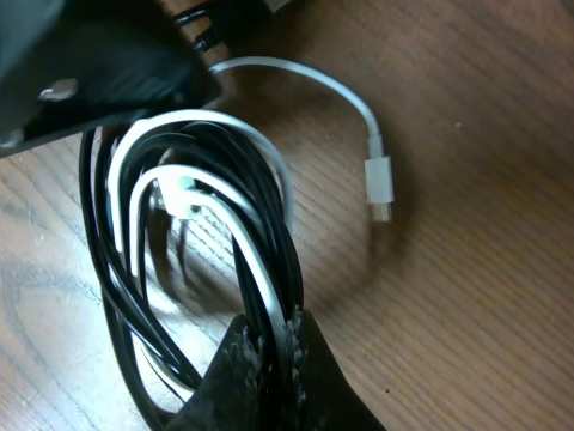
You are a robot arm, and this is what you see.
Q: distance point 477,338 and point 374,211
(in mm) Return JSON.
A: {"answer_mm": 66}
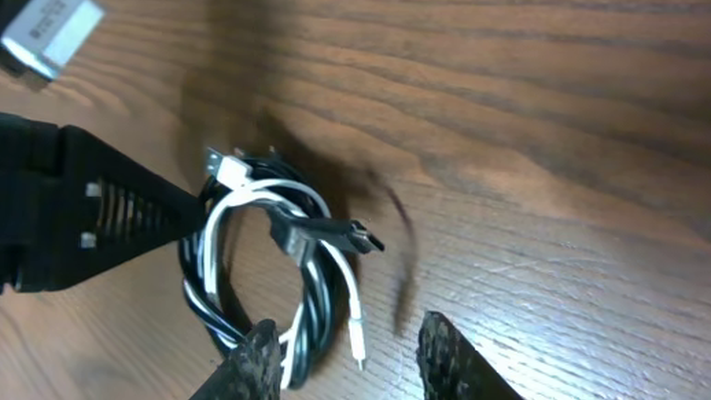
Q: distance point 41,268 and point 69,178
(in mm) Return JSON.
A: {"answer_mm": 36}
